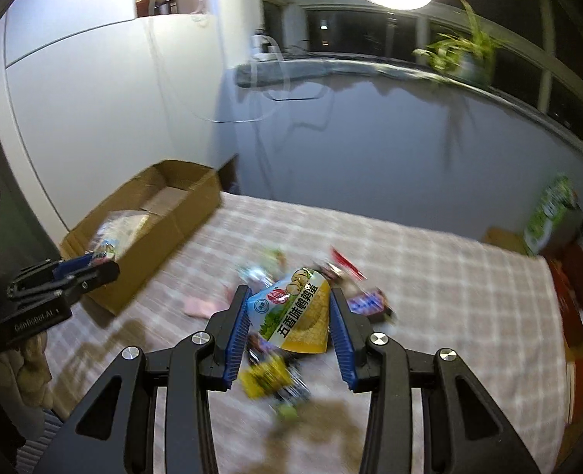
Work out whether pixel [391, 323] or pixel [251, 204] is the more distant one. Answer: pixel [251, 204]
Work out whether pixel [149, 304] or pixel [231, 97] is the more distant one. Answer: pixel [231, 97]
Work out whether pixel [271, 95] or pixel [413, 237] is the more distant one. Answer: pixel [271, 95]
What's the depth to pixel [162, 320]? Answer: approximately 0.231m
